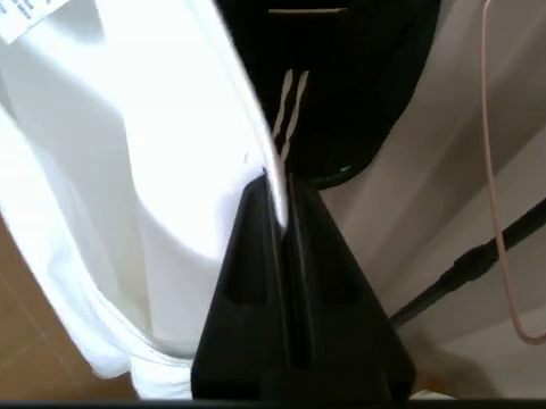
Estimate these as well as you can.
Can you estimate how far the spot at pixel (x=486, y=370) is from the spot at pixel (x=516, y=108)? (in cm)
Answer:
80.3cm
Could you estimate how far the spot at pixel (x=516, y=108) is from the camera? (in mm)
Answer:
607mm
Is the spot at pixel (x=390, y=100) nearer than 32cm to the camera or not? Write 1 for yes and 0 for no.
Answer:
0
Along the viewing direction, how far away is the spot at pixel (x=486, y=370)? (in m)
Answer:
1.069m
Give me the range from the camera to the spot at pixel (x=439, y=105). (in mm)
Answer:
699mm
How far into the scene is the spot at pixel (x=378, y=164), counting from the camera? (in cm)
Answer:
83.7cm
